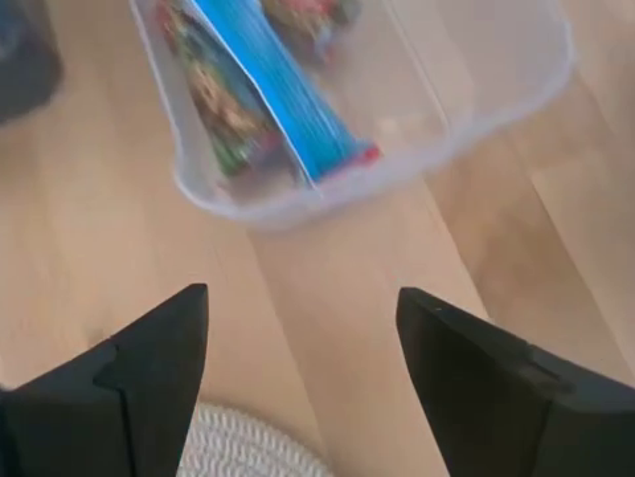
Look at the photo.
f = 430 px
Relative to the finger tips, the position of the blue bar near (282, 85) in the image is higher.
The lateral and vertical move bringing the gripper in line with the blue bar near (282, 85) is 0.1 cm left and 5.3 cm up.
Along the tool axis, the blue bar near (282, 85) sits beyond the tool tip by 11.8 cm.
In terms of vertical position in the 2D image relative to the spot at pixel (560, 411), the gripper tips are further up.
